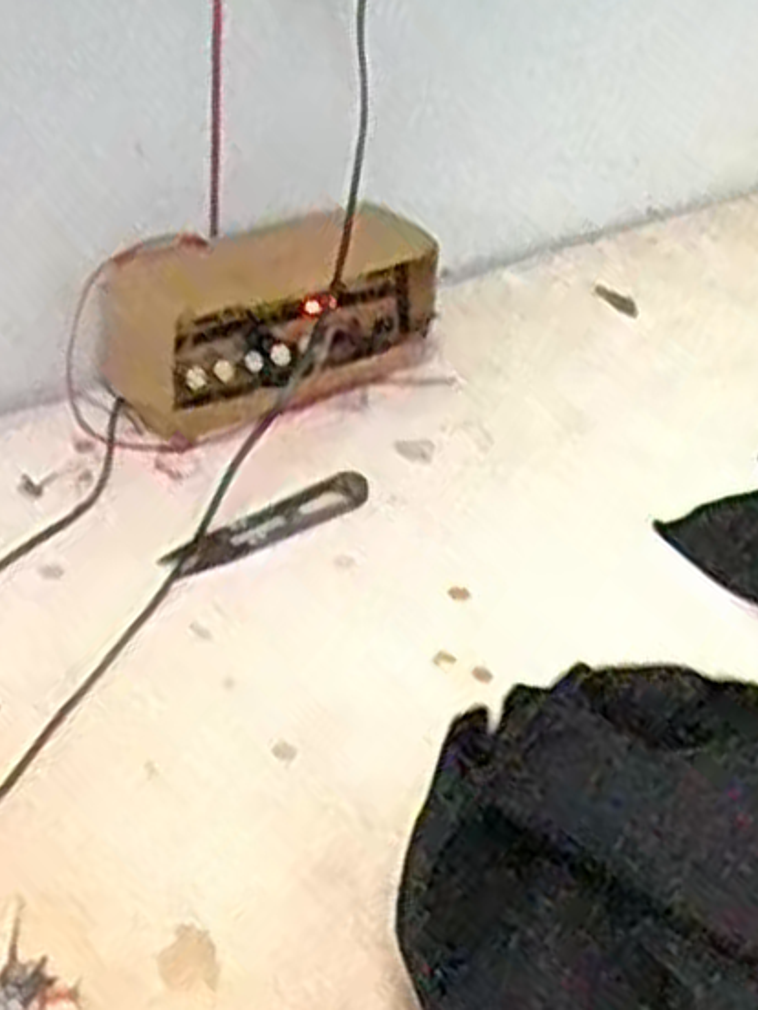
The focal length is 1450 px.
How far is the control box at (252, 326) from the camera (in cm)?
80.6
